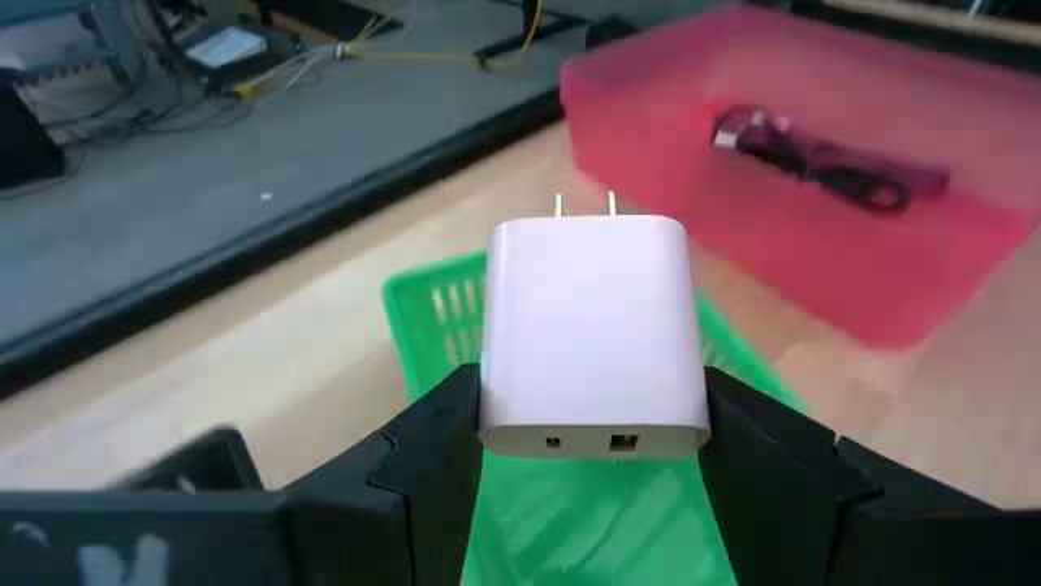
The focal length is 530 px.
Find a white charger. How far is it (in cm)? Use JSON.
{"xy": [591, 352], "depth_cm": 9.2}
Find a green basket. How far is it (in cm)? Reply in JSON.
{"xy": [583, 523], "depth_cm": 19.4}
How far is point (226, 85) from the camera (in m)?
2.435
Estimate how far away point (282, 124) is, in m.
2.221
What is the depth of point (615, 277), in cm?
9.8
